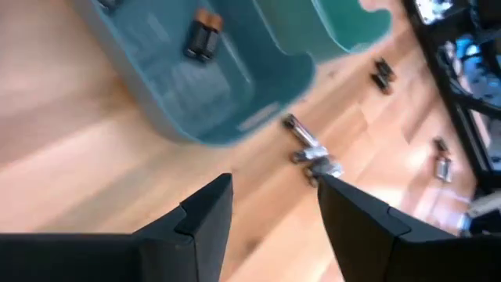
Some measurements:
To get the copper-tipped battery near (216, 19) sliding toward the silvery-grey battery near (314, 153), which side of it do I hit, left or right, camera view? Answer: left
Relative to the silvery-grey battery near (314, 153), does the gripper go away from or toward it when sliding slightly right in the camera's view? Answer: toward
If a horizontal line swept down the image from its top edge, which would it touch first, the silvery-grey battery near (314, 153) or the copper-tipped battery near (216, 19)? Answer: the copper-tipped battery
